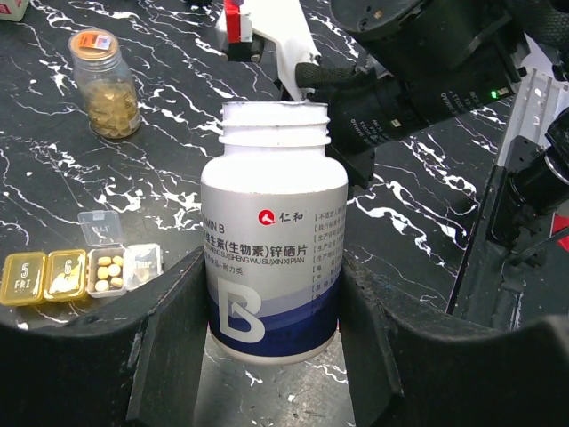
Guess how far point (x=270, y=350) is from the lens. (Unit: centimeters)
around 11.6 centimeters
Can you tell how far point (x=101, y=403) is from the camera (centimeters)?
around 6.1 centimeters
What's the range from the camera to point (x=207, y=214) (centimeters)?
around 11.4 centimeters
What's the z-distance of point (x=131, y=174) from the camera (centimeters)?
around 35.1 centimeters
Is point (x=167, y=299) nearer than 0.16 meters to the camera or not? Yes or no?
yes
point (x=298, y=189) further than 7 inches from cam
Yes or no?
no
